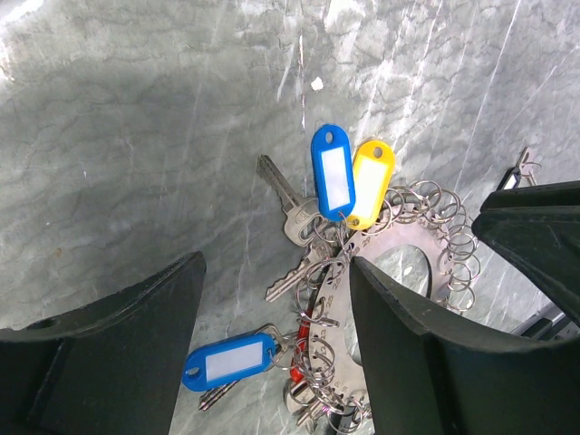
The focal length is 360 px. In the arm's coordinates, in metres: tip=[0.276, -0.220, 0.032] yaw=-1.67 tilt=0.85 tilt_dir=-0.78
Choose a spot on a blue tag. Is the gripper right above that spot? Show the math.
Blue tag: pixel (333, 173)
Spot straight below the gripper: (250, 248)
Offset right in the picture ≈ 0.044 m
Offset up in the picture ≈ 0.033 m
Picture right, in the arm's axes = (cos(yaw), sin(yaw)) = (cos(-1.67), sin(-1.67)) = (-0.099, -0.995)
Picture up, in the arm's axes = (-sin(yaw), cos(yaw)) = (0.995, -0.099)
Move = offset right × picture right + offset up × picture up = 0.044 × (-0.099, -0.995) + 0.033 × (0.995, -0.099) = (0.028, -0.047) m
Goal = tip + move = (0.276, -0.220) + (0.028, -0.047) = (0.304, -0.267) m
Distance to move = √(0.028² + (-0.047)²) = 0.055 m
Lined up (within 0.02 m)? 0.055 ≥ 0.02, so no
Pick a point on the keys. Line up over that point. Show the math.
Keys: pixel (292, 227)
Spot straight below the gripper: (250, 248)
Offset right in the picture ≈ 0.023 m
Offset up in the picture ≈ 0.006 m
Picture right, in the arm's axes = (cos(yaw), sin(yaw)) = (cos(-1.67), sin(-1.67)) = (-0.099, -0.995)
Picture up, in the arm's axes = (-sin(yaw), cos(yaw)) = (0.995, -0.099)
Move = offset right × picture right + offset up × picture up = 0.023 × (-0.099, -0.995) + 0.006 × (0.995, -0.099) = (0.004, -0.023) m
Goal = tip + move = (0.276, -0.220) + (0.004, -0.023) = (0.280, -0.243) m
Distance to move = √(0.004² + (-0.023)²) = 0.023 m
Lined up to begin with (within 0.02 m)? 0.023 ≥ 0.02, so no
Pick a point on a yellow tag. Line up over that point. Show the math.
Yellow tag: pixel (371, 184)
Spot straight below the gripper: (250, 248)
Offset right in the picture ≈ 0.069 m
Offset up in the picture ≈ 0.026 m
Picture right, in the arm's axes = (cos(yaw), sin(yaw)) = (cos(-1.67), sin(-1.67)) = (-0.099, -0.995)
Picture up, in the arm's axes = (-sin(yaw), cos(yaw)) = (0.995, -0.099)
Move = offset right × picture right + offset up × picture up = 0.069 × (-0.099, -0.995) + 0.026 × (0.995, -0.099) = (0.019, -0.071) m
Goal = tip + move = (0.276, -0.220) + (0.019, -0.071) = (0.295, -0.291) m
Distance to move = √(0.019² + (-0.071)²) = 0.073 m
Lined up to begin with (within 0.02 m)? 0.073 ≥ 0.02, so no
